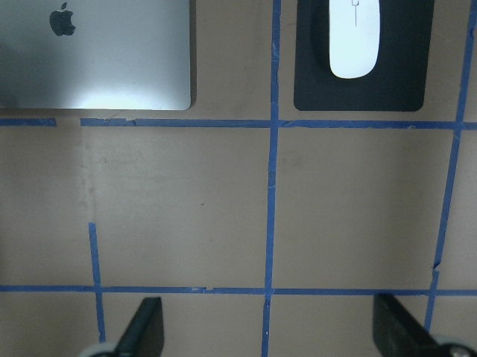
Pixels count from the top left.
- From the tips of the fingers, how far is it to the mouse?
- about 0.358 m
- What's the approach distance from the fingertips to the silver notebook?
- about 0.282 m
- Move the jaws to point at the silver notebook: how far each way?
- left 0.213 m; up 0.180 m
